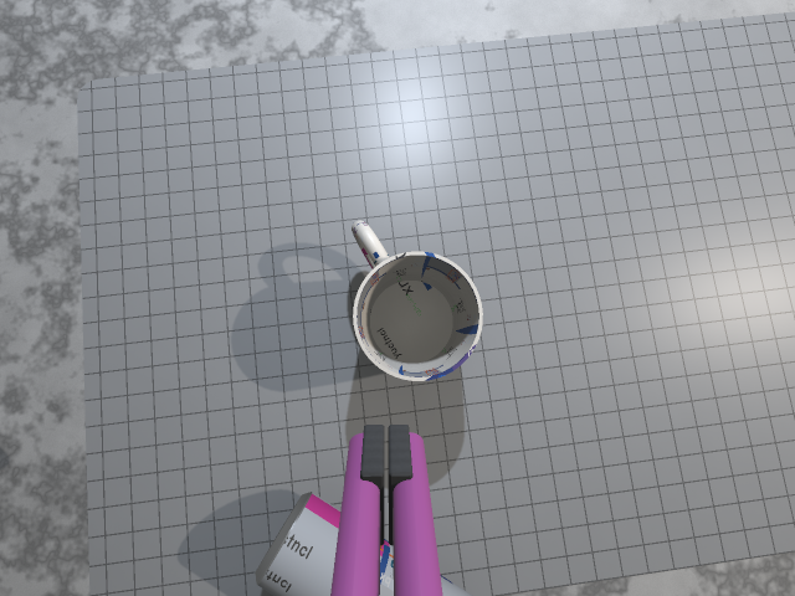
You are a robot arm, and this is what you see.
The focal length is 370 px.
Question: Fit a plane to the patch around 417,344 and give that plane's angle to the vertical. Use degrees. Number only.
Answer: 90

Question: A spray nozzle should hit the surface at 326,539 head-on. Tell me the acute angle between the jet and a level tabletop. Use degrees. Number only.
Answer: 43

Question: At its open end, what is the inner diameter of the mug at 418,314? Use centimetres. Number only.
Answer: 6.7

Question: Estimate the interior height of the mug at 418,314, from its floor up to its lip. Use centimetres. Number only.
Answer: 6.2

